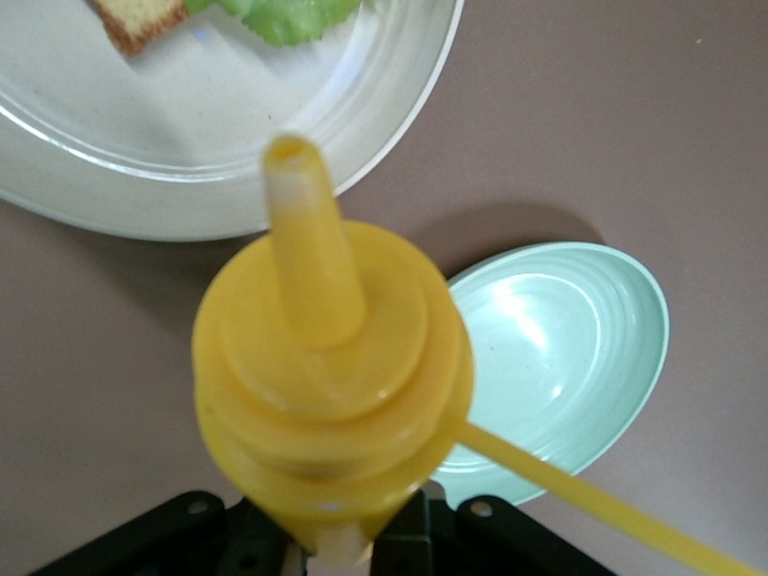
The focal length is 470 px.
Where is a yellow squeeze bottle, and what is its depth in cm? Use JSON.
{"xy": [331, 354], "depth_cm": 9.8}
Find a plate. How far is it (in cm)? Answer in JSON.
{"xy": [139, 147], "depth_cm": 17.4}
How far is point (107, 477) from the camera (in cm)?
24.7
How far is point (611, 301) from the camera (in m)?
0.280
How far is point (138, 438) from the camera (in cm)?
24.2
